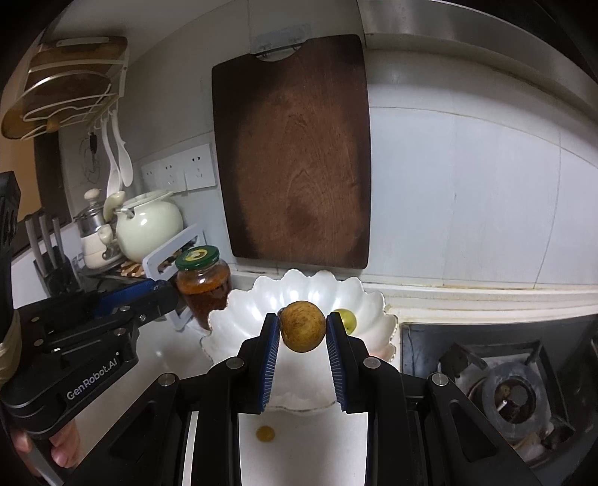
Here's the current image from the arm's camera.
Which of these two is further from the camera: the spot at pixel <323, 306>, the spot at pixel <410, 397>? The spot at pixel <323, 306>
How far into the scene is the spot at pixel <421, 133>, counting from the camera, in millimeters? Roughly 282mm
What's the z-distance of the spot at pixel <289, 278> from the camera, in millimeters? Roughly 439mm
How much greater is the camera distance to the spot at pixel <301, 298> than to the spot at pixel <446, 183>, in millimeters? Roughly 131mm
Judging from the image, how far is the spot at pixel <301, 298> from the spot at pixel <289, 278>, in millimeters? Roughly 44mm
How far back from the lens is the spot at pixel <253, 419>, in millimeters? Roughly 245mm
